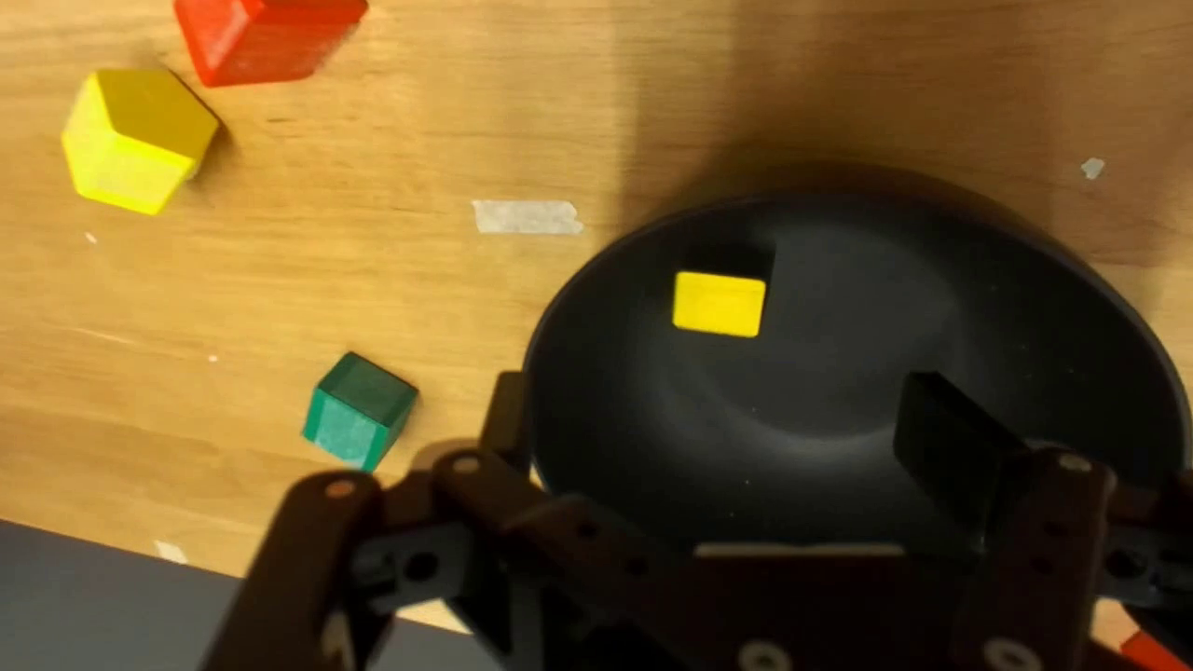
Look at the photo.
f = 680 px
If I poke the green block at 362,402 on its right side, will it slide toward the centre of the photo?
No
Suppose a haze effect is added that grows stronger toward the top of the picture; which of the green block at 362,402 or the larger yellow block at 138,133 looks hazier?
The larger yellow block
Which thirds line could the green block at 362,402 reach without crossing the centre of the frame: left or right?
Left
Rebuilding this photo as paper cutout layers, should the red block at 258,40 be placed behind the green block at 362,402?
No
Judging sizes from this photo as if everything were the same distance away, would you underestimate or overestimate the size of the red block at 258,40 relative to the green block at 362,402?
Overestimate
